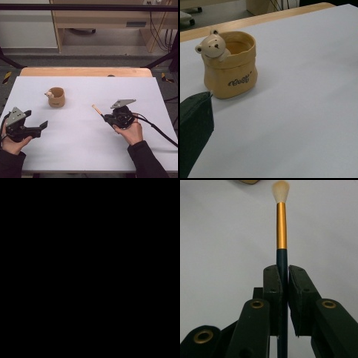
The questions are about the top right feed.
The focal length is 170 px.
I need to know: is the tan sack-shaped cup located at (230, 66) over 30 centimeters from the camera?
No.
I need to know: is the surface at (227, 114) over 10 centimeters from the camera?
Yes.
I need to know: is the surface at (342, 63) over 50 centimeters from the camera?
No.
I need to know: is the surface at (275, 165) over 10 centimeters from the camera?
Yes.
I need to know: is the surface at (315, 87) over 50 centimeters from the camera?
No.
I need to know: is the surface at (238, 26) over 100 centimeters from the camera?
No.
